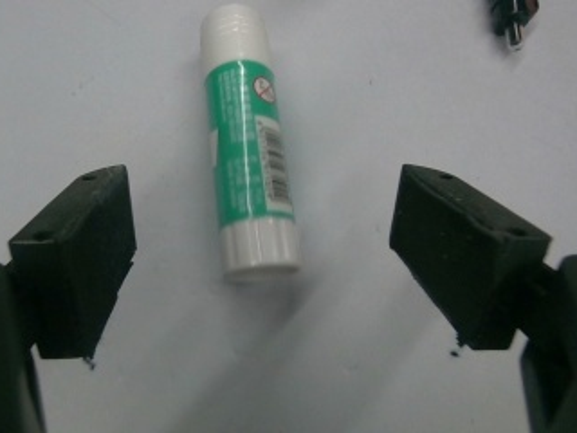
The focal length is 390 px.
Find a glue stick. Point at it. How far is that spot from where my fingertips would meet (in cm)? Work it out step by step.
Where the fingertips would meet: at (261, 200), depth ≈ 10.8 cm
Glue stick: at (255, 210), depth ≈ 11.7 cm
Ahead = object depth - fingertip depth = 11.7 - 10.8 = 0.9 cm
Right of the fingertips ≈ -0.1 cm
Down from the fingertips ≈ 0.3 cm
Total distance = √(ahead² + right² + down²) = √(0.9² + (-0.1)² + 0.3²) = 1.0 cm
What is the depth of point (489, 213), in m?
0.08
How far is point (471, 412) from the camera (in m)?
0.12
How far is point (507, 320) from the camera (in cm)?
7.8
